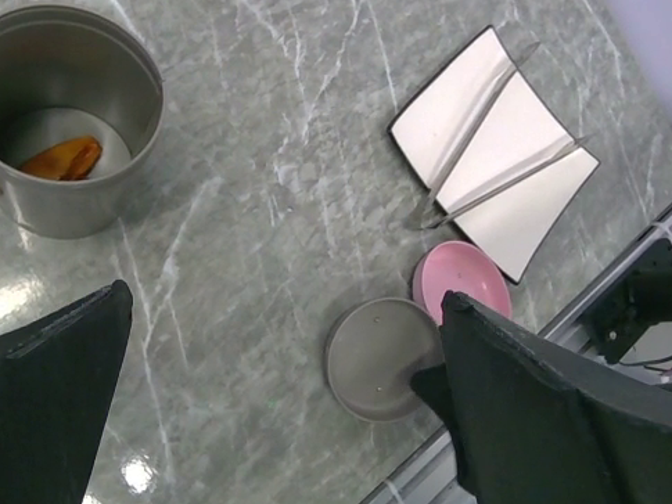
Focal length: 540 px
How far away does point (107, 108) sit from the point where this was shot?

401mm

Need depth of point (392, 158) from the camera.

558mm

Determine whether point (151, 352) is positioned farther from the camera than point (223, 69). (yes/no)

no

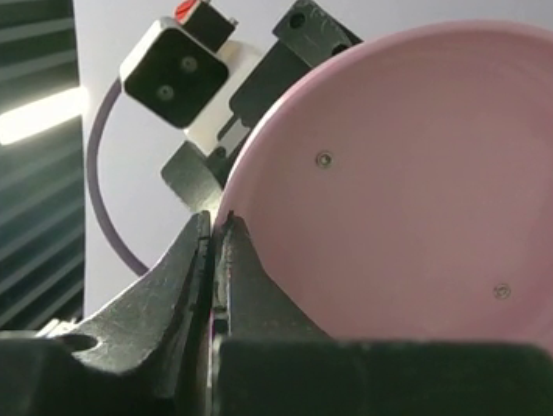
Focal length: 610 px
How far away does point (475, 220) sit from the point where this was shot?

164mm

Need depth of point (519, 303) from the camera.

174mm

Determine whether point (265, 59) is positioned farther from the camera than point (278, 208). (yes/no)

yes

